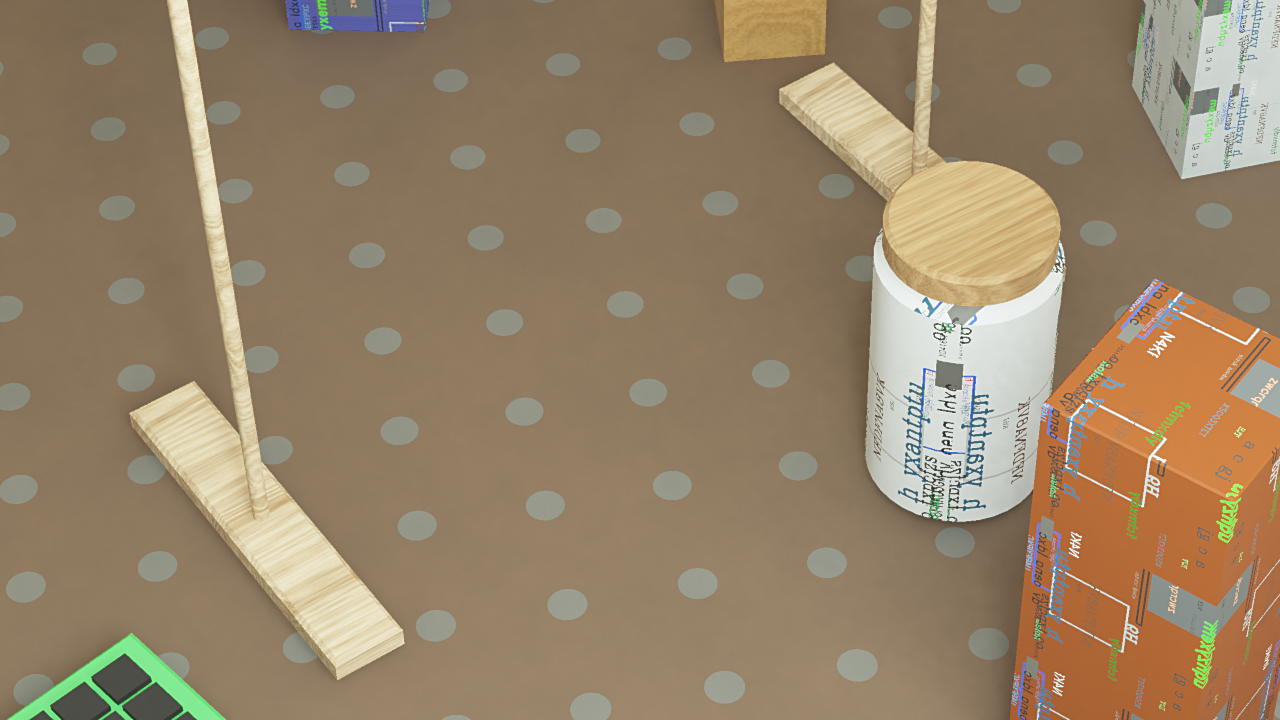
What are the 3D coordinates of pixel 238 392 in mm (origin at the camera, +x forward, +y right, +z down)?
(1219, -150, 12)

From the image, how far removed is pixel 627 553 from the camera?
4.179ft

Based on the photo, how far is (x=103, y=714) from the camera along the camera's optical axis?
1.207 metres

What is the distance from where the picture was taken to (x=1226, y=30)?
4.433ft

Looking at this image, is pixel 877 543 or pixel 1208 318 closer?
pixel 1208 318

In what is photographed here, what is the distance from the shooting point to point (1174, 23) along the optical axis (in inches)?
54.31

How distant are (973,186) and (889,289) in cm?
5.1

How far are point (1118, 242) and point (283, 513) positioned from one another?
0.377 m

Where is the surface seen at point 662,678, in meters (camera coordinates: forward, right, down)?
(1.231, 0.009, 0.120)

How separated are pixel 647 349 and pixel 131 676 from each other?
0.264 metres

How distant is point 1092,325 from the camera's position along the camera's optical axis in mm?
1352

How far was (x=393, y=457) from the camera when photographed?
51.60 inches

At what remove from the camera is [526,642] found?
1245mm

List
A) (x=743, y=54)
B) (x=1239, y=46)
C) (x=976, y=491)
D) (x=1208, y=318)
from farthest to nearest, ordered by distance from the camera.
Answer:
1. (x=743, y=54)
2. (x=1239, y=46)
3. (x=976, y=491)
4. (x=1208, y=318)

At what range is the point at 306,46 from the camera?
1.483 meters

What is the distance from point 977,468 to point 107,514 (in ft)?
1.130

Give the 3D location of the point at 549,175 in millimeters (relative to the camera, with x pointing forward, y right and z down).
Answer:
(1421, -40, -81)

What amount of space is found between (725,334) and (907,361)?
14.9 cm

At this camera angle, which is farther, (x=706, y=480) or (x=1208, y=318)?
(x=706, y=480)

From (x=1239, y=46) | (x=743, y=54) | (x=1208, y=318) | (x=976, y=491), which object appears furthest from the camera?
(x=743, y=54)

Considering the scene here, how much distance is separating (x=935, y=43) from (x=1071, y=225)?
129mm

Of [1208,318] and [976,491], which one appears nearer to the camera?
[1208,318]

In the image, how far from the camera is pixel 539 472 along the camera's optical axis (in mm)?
1303
